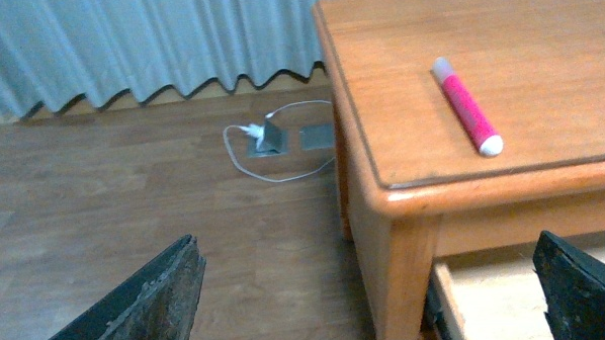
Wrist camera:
Q: how far left or right do the fingers have to go to be in line with the drawer at (496,333)
A: 6.4 in to the right
Q: How far ahead, along the approach direction, is the drawer at (496,333) from the gripper fingers?
A: Approximately 7.3 in
